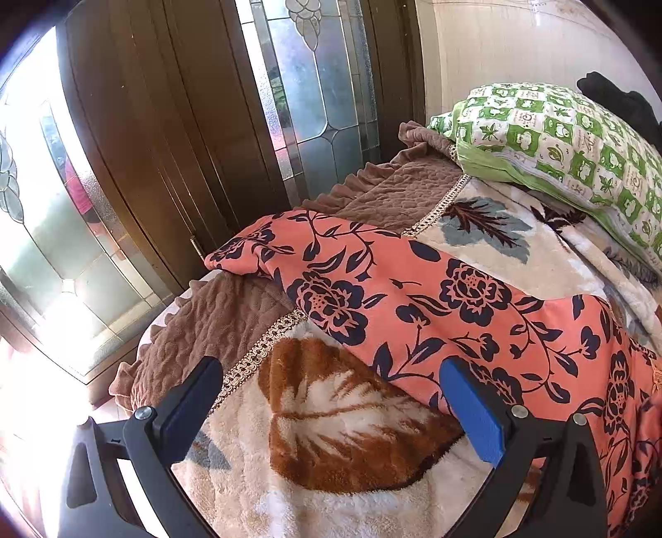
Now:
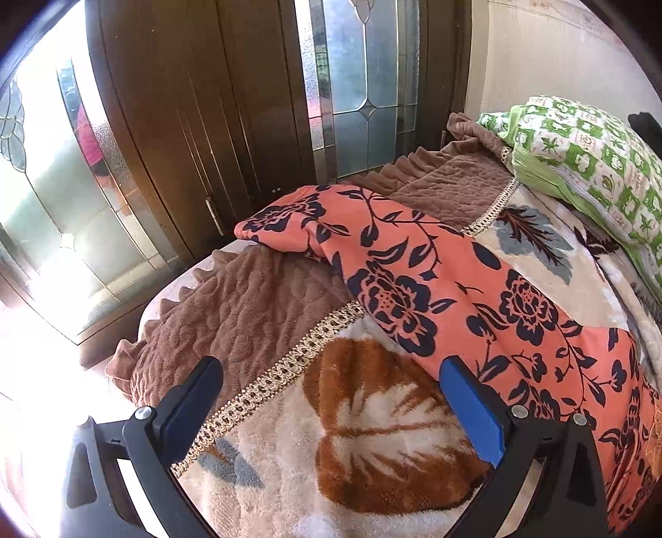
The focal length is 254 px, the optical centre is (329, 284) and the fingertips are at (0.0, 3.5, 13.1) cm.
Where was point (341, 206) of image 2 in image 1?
[289, 229]
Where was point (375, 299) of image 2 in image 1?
[308, 302]
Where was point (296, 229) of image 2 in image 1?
[248, 254]
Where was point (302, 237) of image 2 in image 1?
[253, 260]
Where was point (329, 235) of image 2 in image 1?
[272, 255]
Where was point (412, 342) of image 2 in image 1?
[342, 334]
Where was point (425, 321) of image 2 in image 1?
[357, 316]
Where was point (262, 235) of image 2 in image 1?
[223, 263]
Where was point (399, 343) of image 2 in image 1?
[333, 336]
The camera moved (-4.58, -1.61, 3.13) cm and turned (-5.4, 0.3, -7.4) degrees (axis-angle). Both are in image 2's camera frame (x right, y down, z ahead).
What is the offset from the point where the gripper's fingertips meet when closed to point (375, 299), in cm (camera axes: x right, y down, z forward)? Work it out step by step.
Match in image 1: (308, 302)
Lens distortion: small
With the camera's turn undone = (308, 302) rotated by (5.4, -0.3, 7.4) degrees = (306, 275)
Shift in x = 306 - 375 = -69 px
Pixels from centre = 306 - 329 = -23 px
Depth = (focal length * move right - pixels from centre * move ahead) / shift = (254 * (-4.58) - (-23) * 3.13) / (-69) = (-1163.32 - (-71.99)) / (-69) = -1091.33 / (-69) = 15.8 cm
Right of the camera = (x - centre x) * depth / focal length = (375 - 329) * 15.8 / 254 = 2.9 cm
Down from the camera = (y - centre y) * depth / focal length = (299 - 284) * 15.8 / 254 = 0.9 cm
Offset = (right, down, depth) - fingertips = (2.9, 0.9, 15.8) - (0.0, 3.5, 13.1) = (2.9, -2.6, 2.7) cm
Would closing now pinch that exact spot? no
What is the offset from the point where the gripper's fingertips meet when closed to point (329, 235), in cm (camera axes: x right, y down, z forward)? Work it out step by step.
Match in image 1: (272, 255)
Lens distortion: small
With the camera's turn undone = (272, 255) rotated by (5.4, -0.3, 7.4) degrees = (275, 223)
Shift in x = 275 - 329 = -54 px
Pixels from centre = 275 - 329 = -54 px
Depth = (focal length * move right - pixels from centre * move ahead) / shift = (254 * (-4.58) - (-54) * 3.13) / (-54) = (-1163.32 - (-169.02)) / (-54) = -994.3 / (-54) = 18.4 cm
Right of the camera = (x - centre x) * depth / focal length = (329 - 329) * 18.4 / 254 = 0.0 cm
Down from the camera = (y - centre y) * depth / focal length = (235 - 284) * 18.4 / 254 = -3.5 cm
Offset = (right, down, depth) - fingertips = (0.0, -3.5, 18.4) - (0.0, 3.5, 13.1) = (0.0, -7.0, 5.3) cm
Would closing now pinch that exact spot? no
